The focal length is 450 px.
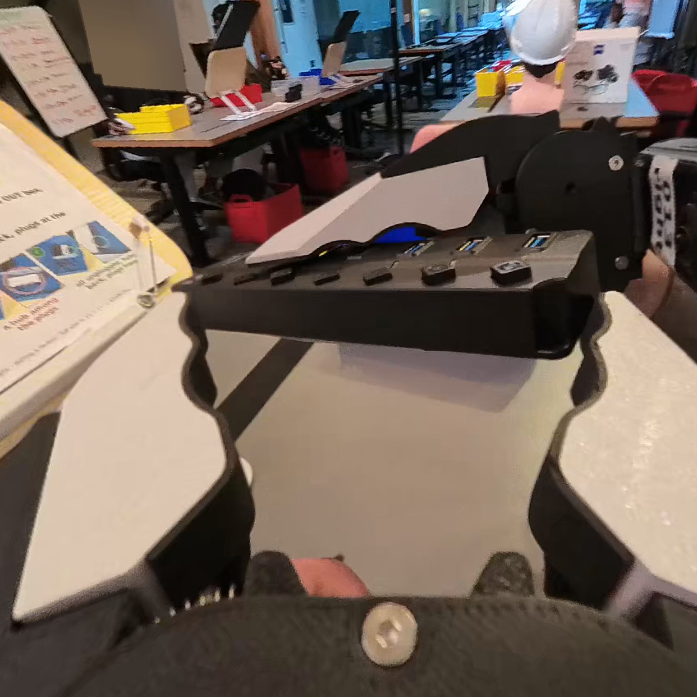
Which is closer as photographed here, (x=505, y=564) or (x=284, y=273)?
(x=505, y=564)

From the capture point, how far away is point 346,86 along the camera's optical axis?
10.705 feet

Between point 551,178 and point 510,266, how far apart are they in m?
0.08

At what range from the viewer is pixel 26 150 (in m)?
0.34

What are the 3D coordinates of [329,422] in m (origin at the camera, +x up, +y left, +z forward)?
(-0.070, 0.015, 0.450)

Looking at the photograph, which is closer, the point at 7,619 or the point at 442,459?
the point at 7,619

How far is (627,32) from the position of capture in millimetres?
1490

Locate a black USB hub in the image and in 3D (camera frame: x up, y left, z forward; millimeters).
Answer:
(379, 306), at (13, -10, 130)

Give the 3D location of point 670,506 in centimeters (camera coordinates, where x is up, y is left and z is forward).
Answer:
(-2.3, -4.7, 6.3)

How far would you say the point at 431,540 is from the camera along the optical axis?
339mm

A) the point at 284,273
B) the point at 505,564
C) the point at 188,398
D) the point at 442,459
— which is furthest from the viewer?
the point at 442,459

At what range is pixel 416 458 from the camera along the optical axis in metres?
0.40

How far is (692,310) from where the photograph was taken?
229 millimetres

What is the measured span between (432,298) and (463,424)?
325 millimetres

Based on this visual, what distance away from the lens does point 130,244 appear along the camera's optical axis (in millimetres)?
349

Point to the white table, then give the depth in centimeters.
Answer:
(379,481), 38.8 centimeters

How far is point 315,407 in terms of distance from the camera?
47.0 cm

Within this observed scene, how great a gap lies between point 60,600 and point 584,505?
0.229 feet

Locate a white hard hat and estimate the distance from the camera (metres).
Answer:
(542, 26), 1.369 metres
